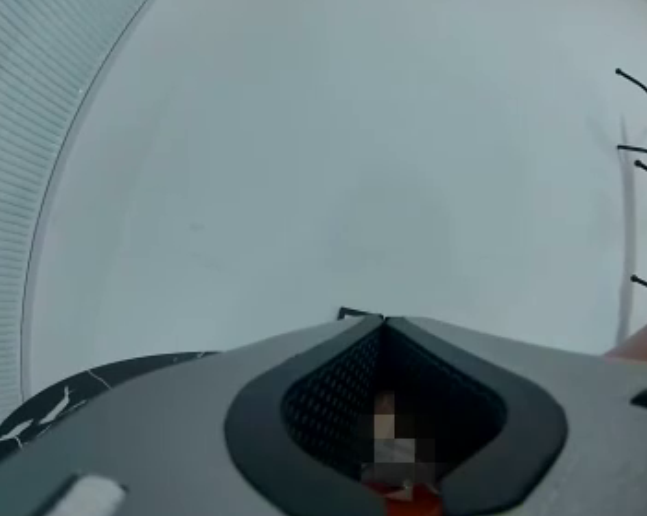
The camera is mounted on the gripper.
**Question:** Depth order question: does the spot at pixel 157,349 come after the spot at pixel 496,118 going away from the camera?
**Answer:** Yes.

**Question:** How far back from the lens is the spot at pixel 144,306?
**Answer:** 89.9 cm.

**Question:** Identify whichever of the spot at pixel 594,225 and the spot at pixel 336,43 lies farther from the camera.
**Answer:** The spot at pixel 336,43.

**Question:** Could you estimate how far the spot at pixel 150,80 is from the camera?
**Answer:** 79.3 cm.

